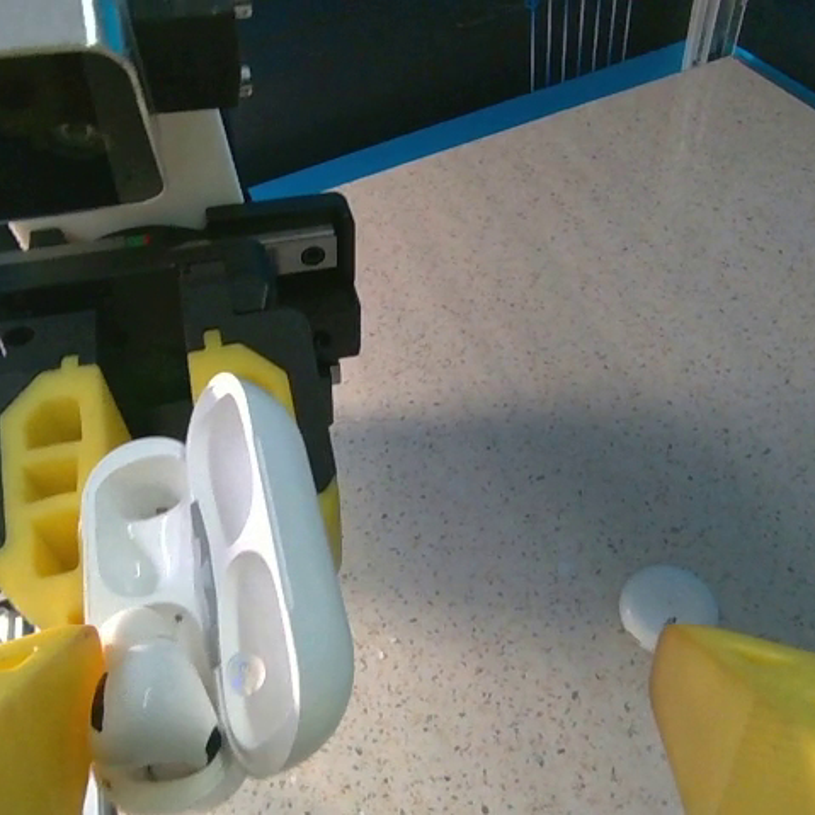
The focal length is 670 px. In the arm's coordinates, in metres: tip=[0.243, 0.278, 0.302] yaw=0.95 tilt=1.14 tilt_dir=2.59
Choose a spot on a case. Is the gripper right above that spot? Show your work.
Case: pixel (240, 594)
Spot straight below the gripper: (379, 660)
Gap right in the picture ≈ -0.019 m
Gap up in the picture ≈ 0.008 m
Picture right, in the arm's axes = (cos(yaw), sin(yaw)) = (cos(0.95), sin(0.95)) = (0.582, 0.813)
Picture up, in the arm's axes = (-sin(yaw), cos(yaw)) = (-0.813, 0.582)
Move = gap right * picture right + gap up * picture up = -0.019 * (0.582, 0.813) + 0.008 * (-0.813, 0.582) = (-0.018, -0.011) m
Goal = tip + move = (0.243, 0.278) + (-0.018, -0.011) = (0.225, 0.267) m
Length of the move = sqrt((-0.018)^2 + (-0.011)^2) = 0.021 m
Lined up (within 0.02 m)? 0.021 >= 0.02, so no
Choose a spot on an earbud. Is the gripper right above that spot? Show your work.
Earbud: pixel (157, 713)
Spot straight below the gripper: (379, 660)
Gap right in the picture ≈ -0.030 m
Gap up in the picture ≈ -0.007 m
Picture right, in the arm's axes = (cos(yaw), sin(yaw)) = (cos(0.95), sin(0.95)) = (0.582, 0.813)
Picture up, in the arm's axes = (-sin(yaw), cos(yaw)) = (-0.813, 0.582)
Move = gap right * picture right + gap up * picture up = -0.030 * (0.582, 0.813) + (-0.007) * (-0.813, 0.582) = (-0.012, -0.028) m
Goal = tip + move = (0.243, 0.278) + (-0.012, -0.028) = (0.231, 0.250) m
Length of the move = sqrt((-0.012)^2 + (-0.028)^2) = 0.030 m
Lined up (within 0.02 m)? 0.030 >= 0.02, so no
